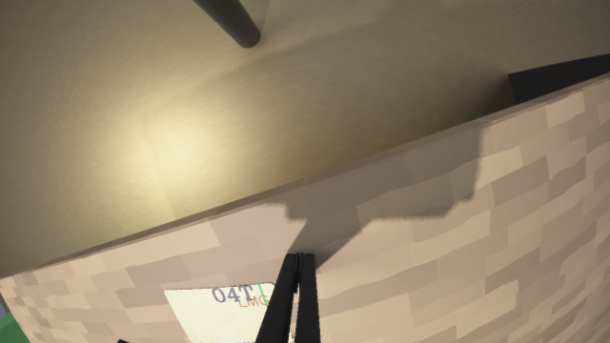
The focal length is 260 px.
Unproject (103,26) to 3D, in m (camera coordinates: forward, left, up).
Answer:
(0.852, 0.960, 0.692)

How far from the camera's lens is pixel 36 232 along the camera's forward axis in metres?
1.091

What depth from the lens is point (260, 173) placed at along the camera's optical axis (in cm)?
93.1

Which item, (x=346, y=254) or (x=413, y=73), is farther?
(x=413, y=73)

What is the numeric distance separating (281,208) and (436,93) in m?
0.910

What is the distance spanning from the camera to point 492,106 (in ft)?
2.746

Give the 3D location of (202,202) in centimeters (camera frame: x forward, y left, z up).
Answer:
(96.3, 39.8, -12.0)

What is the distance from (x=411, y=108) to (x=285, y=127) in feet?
1.484

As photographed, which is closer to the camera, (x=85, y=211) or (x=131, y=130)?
(x=131, y=130)

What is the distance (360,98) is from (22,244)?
2575 mm

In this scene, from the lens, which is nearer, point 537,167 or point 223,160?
point 537,167

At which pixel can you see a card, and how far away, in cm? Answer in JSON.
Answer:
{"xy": [221, 312], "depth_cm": 15.7}

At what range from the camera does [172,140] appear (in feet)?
3.043

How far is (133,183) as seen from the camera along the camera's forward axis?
0.969 metres

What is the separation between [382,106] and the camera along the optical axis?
2.847 feet

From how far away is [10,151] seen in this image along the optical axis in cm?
100.8

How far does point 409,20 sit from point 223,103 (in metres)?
0.752

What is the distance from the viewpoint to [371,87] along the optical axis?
2.817 ft
